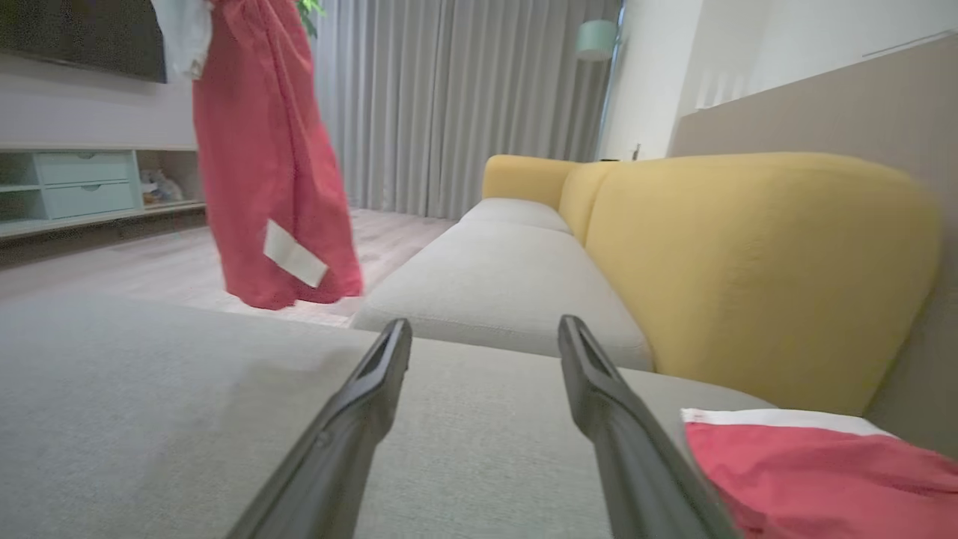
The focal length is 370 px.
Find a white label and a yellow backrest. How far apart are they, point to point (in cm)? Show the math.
White label: pixel (295, 255), depth ≈ 34.4 cm
Yellow backrest: pixel (749, 255), depth ≈ 52.2 cm
Gap in the image plane ≈ 56.1 cm
Depth gap = 52.2 - 34.4 = 17.8 cm
Total distance = √(gap in the image plane² + depth gap²) = √(56.1² + 17.8²) = 58.9 cm
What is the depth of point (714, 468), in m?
0.285
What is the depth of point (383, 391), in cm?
8.2
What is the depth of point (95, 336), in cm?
39.8
